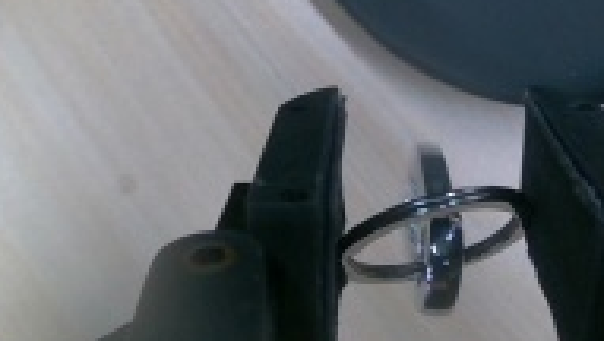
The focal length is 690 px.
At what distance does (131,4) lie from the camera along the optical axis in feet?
0.715

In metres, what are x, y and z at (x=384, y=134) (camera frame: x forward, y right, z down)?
(0.210, 0.026, -0.011)

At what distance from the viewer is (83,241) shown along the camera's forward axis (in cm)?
22.9

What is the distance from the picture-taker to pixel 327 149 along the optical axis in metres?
0.087

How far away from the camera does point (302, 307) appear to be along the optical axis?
79mm

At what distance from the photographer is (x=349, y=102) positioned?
0.690ft

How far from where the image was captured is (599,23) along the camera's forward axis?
196 mm

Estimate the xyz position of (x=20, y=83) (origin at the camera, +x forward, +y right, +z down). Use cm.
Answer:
(22.7, -8.9, -2.8)

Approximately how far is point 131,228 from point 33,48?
0.214ft

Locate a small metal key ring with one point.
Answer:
(431, 235)

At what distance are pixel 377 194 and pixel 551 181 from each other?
0.124 m

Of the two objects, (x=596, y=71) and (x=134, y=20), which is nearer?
(x=596, y=71)

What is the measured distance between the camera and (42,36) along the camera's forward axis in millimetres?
224

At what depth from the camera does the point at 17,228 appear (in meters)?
0.232

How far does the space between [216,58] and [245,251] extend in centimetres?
14.9

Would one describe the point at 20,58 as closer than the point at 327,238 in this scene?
No

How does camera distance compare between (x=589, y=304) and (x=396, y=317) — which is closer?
(x=589, y=304)

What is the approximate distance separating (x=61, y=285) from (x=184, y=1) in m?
0.099
